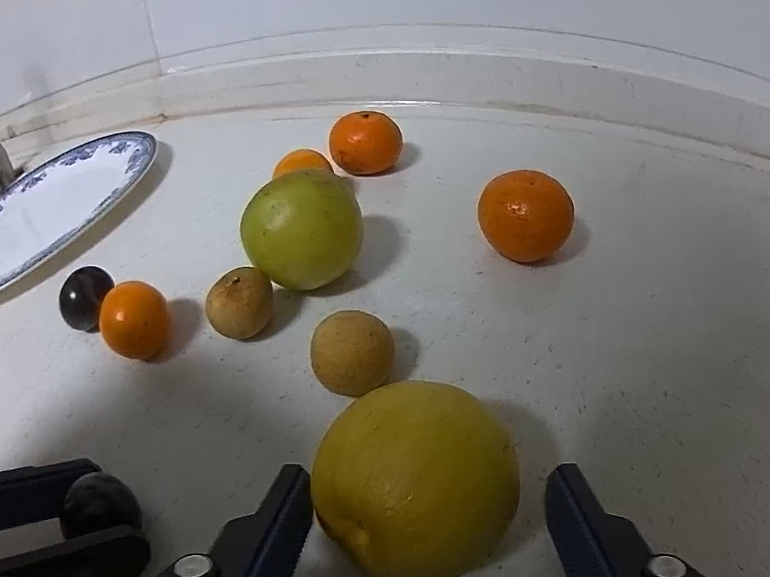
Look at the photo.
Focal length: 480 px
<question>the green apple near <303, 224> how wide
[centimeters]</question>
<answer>4.7 cm</answer>
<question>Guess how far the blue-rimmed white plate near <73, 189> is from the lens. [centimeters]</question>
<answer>29.0 cm</answer>
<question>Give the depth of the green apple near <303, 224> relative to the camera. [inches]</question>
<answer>6.5 in</answer>
